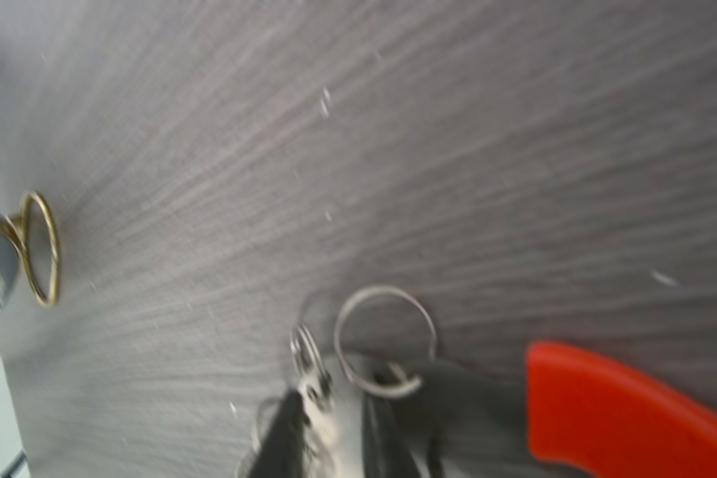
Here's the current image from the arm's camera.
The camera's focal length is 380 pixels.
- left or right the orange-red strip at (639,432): Right.
